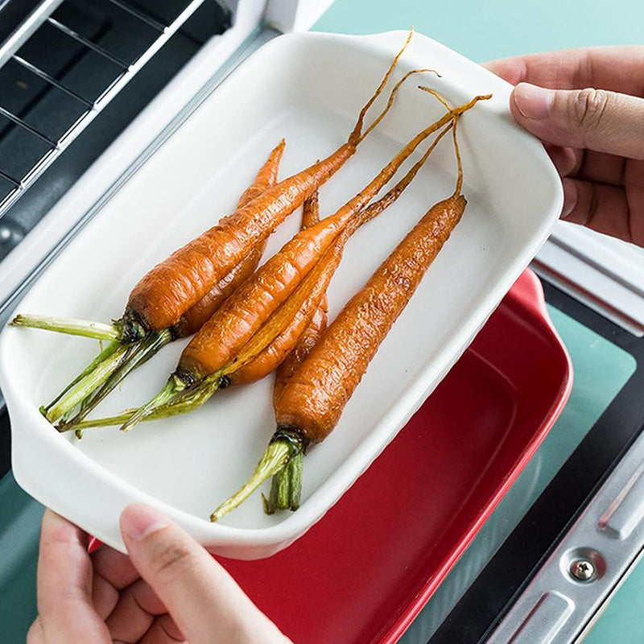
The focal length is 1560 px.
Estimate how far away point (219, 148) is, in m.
0.608
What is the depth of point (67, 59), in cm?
63.0
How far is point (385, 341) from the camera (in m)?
0.590
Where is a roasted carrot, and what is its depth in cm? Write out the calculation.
Location: (346, 357)
Edges: (217, 518), (456, 115)
Span in pixels = sqrt((456 - 217)**2 + (518 - 115)**2) = 469 px
Real span ~ 17.0 cm
Distance = focal length * real span / span in pixels = 1560 * 17.0 / 469 = 56.5 cm
